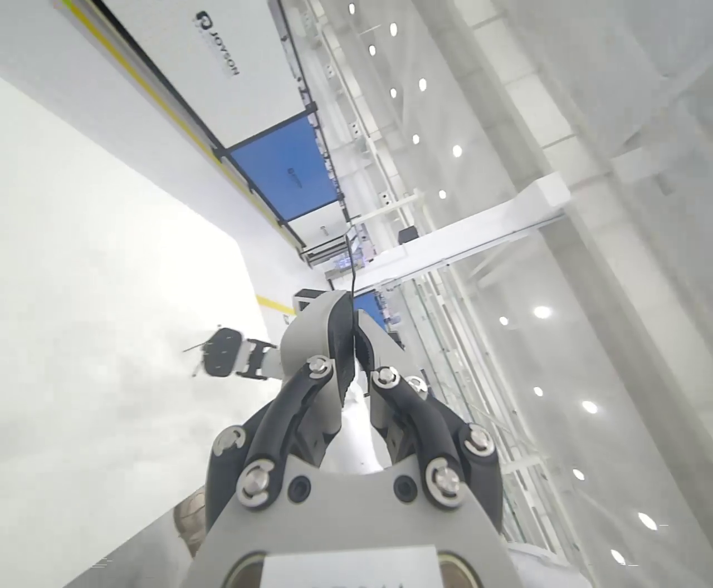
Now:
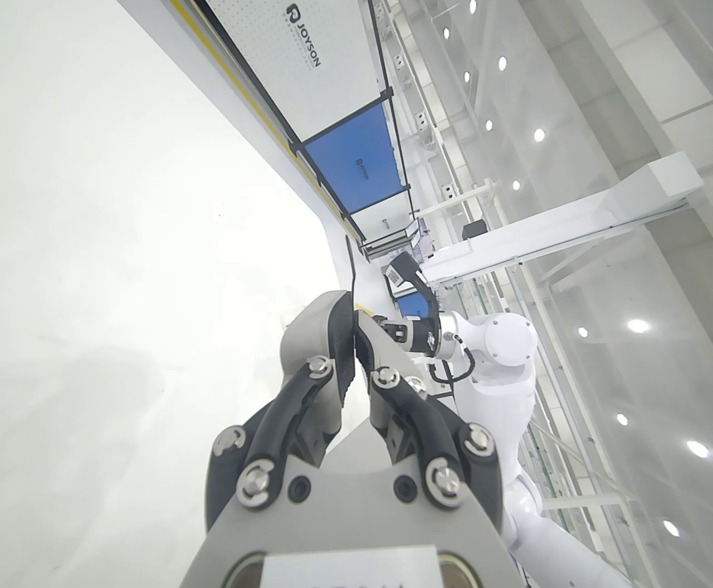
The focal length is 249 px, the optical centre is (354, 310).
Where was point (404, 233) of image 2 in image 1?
[344, 238]
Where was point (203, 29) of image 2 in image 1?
[105, 31]
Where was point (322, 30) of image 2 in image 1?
[239, 41]
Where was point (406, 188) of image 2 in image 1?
[341, 197]
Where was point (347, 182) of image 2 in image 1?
[281, 190]
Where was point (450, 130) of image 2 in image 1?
[383, 140]
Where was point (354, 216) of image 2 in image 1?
[291, 223]
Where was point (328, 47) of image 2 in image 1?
[247, 58]
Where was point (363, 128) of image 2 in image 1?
[291, 138]
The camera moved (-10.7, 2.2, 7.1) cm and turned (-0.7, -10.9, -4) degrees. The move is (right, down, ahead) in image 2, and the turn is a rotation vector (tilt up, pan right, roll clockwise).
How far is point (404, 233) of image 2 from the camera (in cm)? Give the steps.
Match in image 1: (344, 238)
Lens distortion: small
With the camera's turn undone = (344, 238) rotated by (0.7, 10.9, 4) degrees = (397, 235)
Parallax in x = 397 - 404 = -7 px, too small to triangulate
Depth by eye ≈ 369.1 cm
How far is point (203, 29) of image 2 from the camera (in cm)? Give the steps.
Match in image 1: (105, 31)
Lens distortion: too large to triangulate
Depth by eye ≈ 150.7 cm
